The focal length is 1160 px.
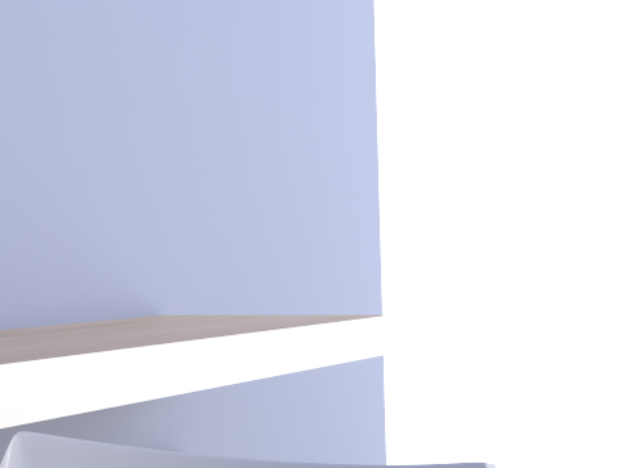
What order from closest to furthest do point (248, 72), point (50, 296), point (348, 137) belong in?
point (50, 296)
point (248, 72)
point (348, 137)

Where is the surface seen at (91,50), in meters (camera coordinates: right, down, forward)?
(-0.37, -0.30, 1.95)

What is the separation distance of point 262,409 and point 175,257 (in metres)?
0.42

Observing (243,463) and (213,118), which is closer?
(243,463)

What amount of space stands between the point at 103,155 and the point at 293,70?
68cm

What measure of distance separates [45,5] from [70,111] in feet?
0.55

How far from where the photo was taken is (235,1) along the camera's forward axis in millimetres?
2334

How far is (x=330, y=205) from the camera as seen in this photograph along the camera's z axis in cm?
264

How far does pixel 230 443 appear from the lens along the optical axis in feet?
7.40

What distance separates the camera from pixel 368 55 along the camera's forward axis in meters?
2.83

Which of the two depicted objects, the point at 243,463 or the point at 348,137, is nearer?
the point at 243,463

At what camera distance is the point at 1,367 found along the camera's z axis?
43.7 inches

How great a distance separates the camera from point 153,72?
209 centimetres

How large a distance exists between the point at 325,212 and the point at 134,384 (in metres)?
1.37

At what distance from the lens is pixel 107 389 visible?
4.08 feet

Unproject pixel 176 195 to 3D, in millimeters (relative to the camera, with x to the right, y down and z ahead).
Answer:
(-248, -70, 2137)

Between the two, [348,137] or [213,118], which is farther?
[348,137]

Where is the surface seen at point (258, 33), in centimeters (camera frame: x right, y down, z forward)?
(-11, -41, 240)

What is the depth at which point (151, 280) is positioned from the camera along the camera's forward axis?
2.06 meters

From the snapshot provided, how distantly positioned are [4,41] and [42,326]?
0.44 metres

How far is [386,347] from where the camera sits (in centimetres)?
183

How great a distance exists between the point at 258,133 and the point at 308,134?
20 centimetres

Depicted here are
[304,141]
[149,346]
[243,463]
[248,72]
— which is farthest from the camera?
[304,141]
